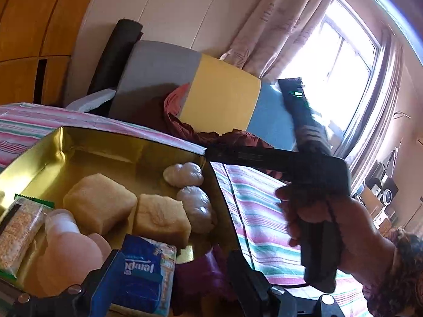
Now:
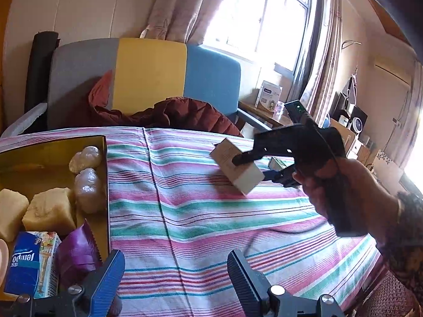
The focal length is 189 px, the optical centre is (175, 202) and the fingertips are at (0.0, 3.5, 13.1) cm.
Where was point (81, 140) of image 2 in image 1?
[180, 152]
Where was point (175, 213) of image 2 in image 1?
[255, 251]
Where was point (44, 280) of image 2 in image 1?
[167, 296]
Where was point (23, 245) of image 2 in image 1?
[137, 251]
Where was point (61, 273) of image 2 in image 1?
[184, 292]
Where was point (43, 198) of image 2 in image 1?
[156, 204]
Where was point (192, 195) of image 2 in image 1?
[268, 238]
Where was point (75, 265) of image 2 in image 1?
[217, 290]
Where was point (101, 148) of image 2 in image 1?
[201, 169]
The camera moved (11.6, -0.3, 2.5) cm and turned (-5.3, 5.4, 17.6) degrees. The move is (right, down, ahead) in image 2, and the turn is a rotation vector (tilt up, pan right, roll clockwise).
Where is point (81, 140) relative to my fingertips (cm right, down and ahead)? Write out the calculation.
Same point in image 1: (180, 152)
Lens distortion: too large to triangulate
Depth by eye ~ 28.5 cm
Right of the camera ~ -16.4 cm
Down from the camera ~ -10.8 cm
From the fingertips = (right, down, depth) - fingertips = (-16.4, -10.8, 28.5) - (0.0, 3.5, 13.1) = (-16.4, -14.3, 15.4) cm
If I closed now, would that point be between the fingertips? no
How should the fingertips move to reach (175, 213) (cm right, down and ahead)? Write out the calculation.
Same point in image 1: (255, 251)
Lens distortion: too large to triangulate
Depth by eye ~ 26.4 cm
Right of the camera ~ 0.0 cm
Down from the camera ~ 1.7 cm
From the fingertips = (right, down, depth) - fingertips = (0.0, 1.7, 26.4) - (0.0, 3.5, 13.1) = (0.0, -1.8, 13.3) cm
If I closed now, would that point be between the fingertips? no
